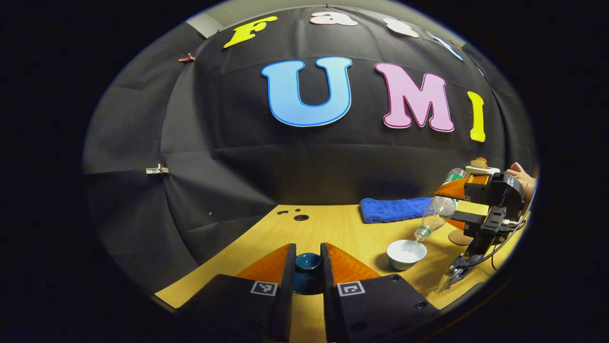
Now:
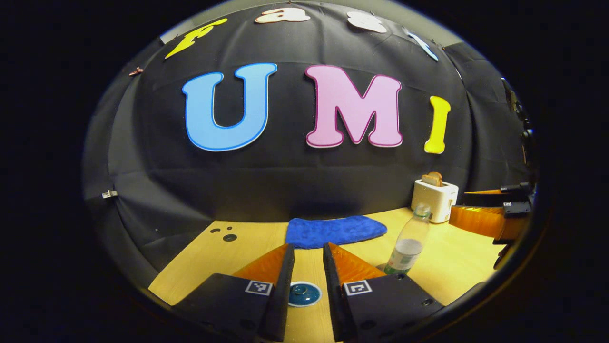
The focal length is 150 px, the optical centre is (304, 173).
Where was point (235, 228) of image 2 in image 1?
[304, 210]
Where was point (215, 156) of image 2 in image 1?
[298, 132]
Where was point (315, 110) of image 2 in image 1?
[388, 97]
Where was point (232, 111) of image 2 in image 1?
[317, 93]
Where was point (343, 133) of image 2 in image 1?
[411, 117]
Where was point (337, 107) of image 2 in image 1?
[403, 96]
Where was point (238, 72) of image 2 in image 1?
[318, 62]
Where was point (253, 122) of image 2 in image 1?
[339, 103]
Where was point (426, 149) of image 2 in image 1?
[472, 137]
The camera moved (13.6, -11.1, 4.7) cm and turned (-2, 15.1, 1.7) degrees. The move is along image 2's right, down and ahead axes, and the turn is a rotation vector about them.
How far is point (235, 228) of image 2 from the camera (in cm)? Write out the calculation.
Match in image 1: (304, 210)
Lens distortion: too large to triangulate
Estimated depth ~ 55.4 cm
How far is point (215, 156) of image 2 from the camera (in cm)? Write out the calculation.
Match in image 1: (298, 132)
Lens distortion: too large to triangulate
Estimated depth ~ 42.4 cm
